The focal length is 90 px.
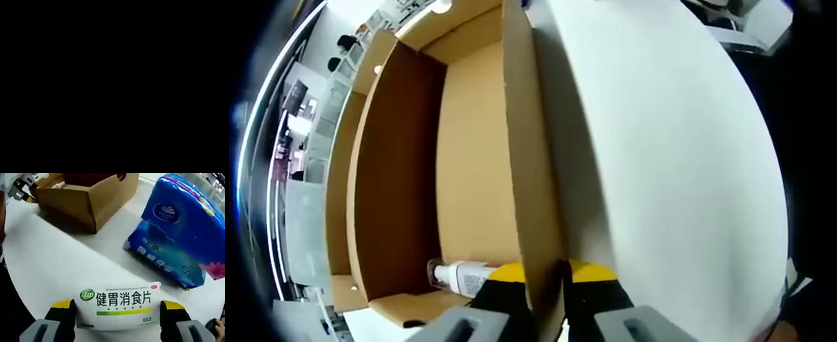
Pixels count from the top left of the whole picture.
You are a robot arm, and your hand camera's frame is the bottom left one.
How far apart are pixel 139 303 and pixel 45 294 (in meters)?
0.16

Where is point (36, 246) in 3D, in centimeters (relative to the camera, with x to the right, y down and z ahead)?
(-17.5, -2.7, 16.1)

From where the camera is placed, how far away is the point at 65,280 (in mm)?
139

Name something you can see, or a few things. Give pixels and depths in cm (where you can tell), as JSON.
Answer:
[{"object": "shoe box", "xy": [85, 189]}, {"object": "bench", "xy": [54, 266], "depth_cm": 14.7}, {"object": "white medicine carton", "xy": [118, 304], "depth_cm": 9.6}]

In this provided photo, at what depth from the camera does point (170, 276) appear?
0.14 metres

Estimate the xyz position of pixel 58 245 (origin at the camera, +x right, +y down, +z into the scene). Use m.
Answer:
(-0.106, -0.024, 0.160)

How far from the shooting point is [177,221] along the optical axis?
0.06m

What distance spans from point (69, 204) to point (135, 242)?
0.403 ft

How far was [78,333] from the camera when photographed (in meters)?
0.11

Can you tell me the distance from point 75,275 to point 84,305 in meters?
0.06

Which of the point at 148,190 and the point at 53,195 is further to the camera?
the point at 148,190

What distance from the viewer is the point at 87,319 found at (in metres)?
0.09

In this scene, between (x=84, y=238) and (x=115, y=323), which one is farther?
(x=84, y=238)

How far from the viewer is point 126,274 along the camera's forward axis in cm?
14.3

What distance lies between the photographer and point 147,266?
0.15 metres

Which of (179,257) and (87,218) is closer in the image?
(179,257)

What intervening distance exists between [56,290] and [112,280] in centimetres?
9.9

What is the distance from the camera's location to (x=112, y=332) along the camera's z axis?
0.369 feet
